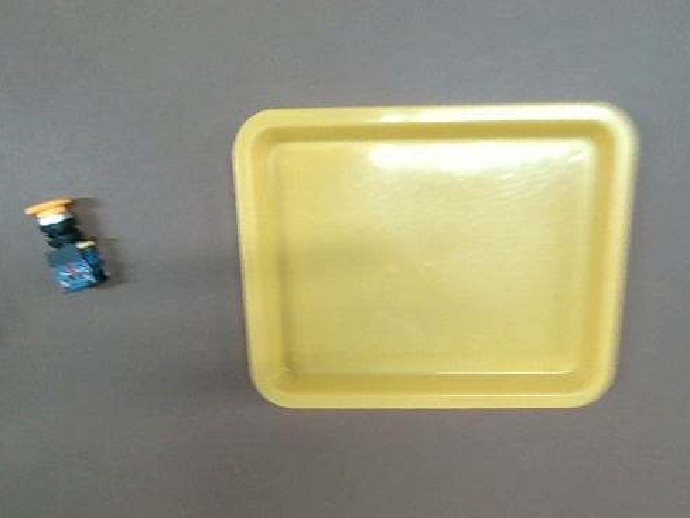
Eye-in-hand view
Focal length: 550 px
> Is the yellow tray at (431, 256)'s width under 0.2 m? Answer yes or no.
No.
